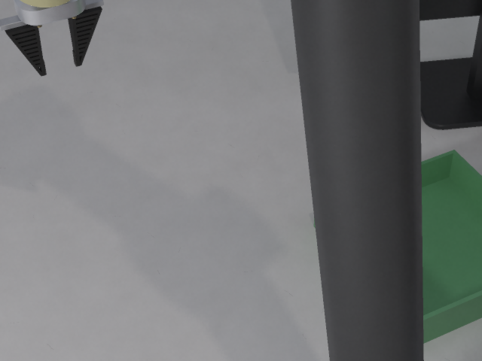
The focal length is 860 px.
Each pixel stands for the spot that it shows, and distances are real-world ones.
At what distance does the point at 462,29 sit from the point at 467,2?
0.261 meters

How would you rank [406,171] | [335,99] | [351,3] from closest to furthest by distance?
[351,3] → [335,99] → [406,171]

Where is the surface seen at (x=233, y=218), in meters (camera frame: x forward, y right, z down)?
(1.173, -0.010, 0.052)

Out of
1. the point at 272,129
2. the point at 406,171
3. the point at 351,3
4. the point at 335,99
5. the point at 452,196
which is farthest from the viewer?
the point at 272,129

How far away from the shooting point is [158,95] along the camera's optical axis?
138.6 centimetres

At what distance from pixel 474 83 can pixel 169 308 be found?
23.47 inches

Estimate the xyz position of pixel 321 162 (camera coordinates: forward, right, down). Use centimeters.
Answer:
(54.3, 5.1, -1.2)

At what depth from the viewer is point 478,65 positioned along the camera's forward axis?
1.288 metres

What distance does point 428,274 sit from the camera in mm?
1084

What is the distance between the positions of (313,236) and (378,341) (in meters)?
0.524

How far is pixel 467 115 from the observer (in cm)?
130.5

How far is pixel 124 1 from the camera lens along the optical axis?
1604 millimetres

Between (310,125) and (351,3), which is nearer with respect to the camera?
(351,3)

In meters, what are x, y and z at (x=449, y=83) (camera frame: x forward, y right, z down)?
(1.365, 0.332, -0.154)

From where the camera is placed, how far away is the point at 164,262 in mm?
1118

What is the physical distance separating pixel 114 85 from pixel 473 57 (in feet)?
1.877

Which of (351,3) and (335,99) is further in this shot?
(335,99)

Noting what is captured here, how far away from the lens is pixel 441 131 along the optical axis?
1295 mm

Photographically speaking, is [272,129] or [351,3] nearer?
[351,3]

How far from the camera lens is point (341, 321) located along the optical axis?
0.624 metres

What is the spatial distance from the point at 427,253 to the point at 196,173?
13.80 inches

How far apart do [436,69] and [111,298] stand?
26.17 inches

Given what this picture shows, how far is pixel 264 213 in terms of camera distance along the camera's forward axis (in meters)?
1.178
